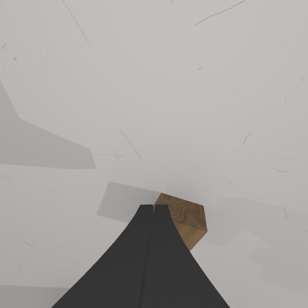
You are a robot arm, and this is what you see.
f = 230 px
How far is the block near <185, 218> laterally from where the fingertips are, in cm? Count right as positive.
1.6
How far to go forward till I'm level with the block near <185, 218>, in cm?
1.0
